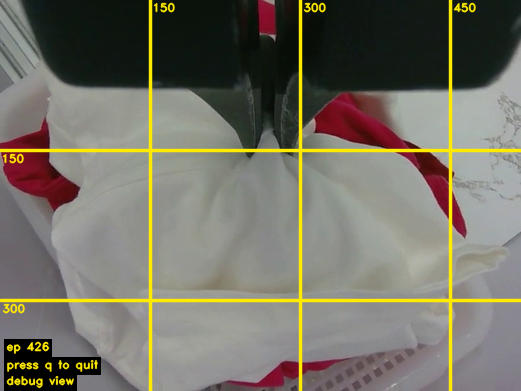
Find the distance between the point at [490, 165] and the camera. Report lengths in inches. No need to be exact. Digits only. 14
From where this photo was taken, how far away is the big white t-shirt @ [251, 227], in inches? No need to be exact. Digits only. 5
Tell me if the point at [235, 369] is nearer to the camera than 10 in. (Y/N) Y
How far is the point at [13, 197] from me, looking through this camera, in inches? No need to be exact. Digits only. 9
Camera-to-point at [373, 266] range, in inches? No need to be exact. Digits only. 6
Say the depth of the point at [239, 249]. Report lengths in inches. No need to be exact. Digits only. 6
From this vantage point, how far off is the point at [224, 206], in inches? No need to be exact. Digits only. 5
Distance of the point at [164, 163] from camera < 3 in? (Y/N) N
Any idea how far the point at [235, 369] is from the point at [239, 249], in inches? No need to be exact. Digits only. 3
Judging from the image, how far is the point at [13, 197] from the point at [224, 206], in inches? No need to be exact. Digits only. 8
